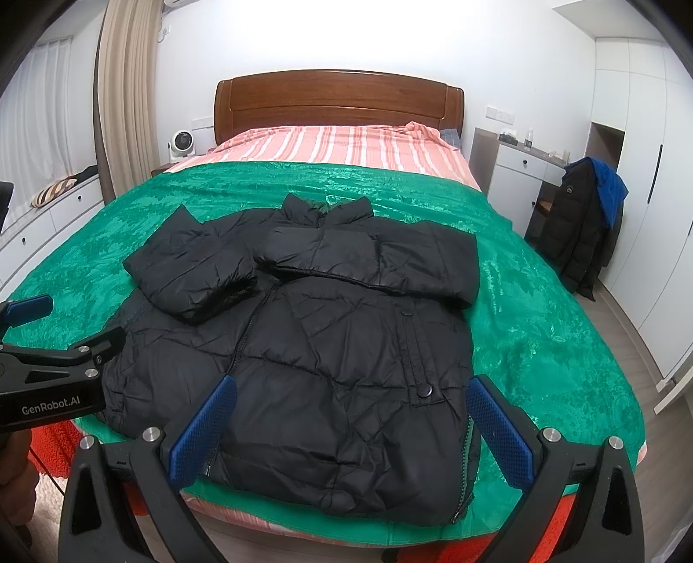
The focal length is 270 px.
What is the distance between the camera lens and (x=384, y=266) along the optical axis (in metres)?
0.401

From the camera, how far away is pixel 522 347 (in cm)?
33.4

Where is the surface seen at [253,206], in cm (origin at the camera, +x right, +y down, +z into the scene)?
(-26.0, -20.9, 70.6)

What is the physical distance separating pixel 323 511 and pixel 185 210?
57.1cm

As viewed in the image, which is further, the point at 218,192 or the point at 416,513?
the point at 218,192

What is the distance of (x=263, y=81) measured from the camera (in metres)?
1.618

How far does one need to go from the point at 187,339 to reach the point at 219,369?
0.060 metres

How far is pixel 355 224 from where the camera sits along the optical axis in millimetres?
559

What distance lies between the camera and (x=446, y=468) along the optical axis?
0.169 m

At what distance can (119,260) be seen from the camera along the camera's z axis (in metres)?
0.450

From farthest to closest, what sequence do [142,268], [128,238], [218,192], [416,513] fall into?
[218,192]
[128,238]
[142,268]
[416,513]

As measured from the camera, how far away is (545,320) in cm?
37.7

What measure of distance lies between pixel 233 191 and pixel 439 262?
687 millimetres

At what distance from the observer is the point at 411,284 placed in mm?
364

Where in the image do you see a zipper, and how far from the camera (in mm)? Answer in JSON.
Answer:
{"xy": [248, 329], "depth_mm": 286}

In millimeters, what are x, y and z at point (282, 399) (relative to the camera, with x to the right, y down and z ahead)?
(-58, 105, 223)

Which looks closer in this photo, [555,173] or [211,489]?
[211,489]

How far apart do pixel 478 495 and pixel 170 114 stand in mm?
2969
